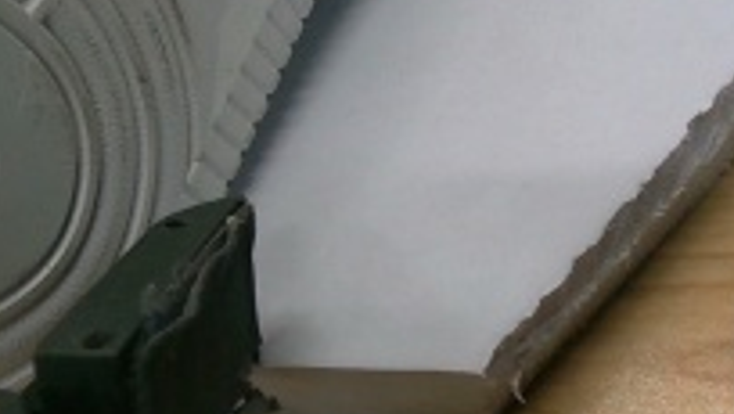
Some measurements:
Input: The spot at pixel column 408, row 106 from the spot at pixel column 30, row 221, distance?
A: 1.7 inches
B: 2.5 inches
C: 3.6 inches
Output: B
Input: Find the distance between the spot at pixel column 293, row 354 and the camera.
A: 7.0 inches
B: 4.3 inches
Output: B
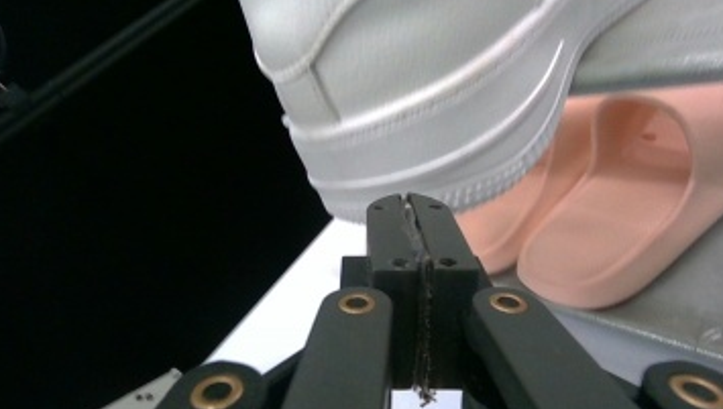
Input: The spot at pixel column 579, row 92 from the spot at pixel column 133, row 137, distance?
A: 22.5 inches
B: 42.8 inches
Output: B
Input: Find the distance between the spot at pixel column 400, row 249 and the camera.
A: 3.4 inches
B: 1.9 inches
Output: A
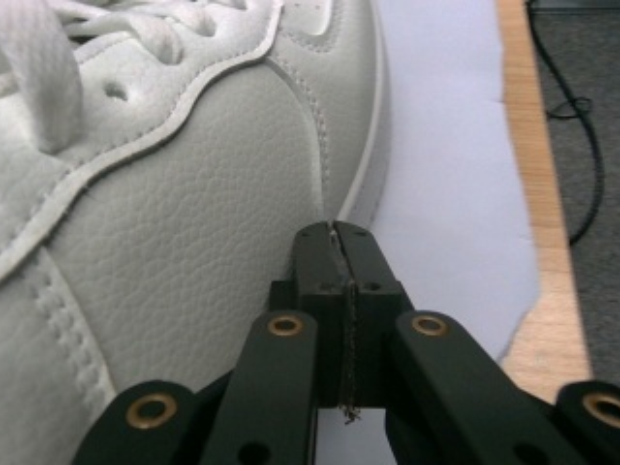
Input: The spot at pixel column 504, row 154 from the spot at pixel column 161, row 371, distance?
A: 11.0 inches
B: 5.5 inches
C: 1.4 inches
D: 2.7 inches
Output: B
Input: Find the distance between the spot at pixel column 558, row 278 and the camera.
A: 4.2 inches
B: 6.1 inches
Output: B
